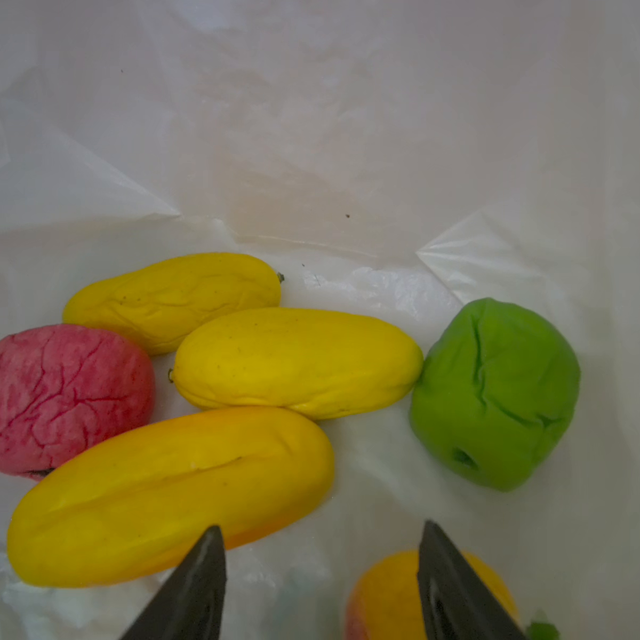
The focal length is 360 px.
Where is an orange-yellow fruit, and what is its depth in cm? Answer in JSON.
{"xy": [386, 599], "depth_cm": 11.8}
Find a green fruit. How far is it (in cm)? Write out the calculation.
Location: (494, 393)
Edge pixels: (447, 467), (545, 319)
Span in pixels = sqrt((545 - 447)^2 + (467 - 319)^2) = 178 px
Real span: about 7.7 cm
Depth = focal length * real span / span in pixels = 360 * 7.7 / 178 = 15.6 cm
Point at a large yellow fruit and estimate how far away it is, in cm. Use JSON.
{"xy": [175, 494], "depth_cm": 13.1}
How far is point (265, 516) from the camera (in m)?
0.139
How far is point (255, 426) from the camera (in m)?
0.148
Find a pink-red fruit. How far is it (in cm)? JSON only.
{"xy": [58, 399], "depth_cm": 14.2}
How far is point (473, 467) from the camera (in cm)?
16.0
